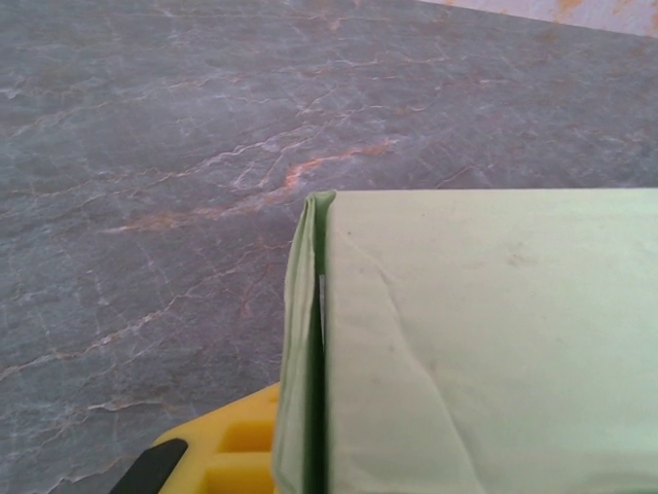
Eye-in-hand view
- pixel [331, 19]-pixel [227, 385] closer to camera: pixel [227, 385]
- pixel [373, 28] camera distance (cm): 36.6
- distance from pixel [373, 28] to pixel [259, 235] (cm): 26.7
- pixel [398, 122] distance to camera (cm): 28.2
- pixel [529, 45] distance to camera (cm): 41.7
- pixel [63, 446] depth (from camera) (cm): 13.1
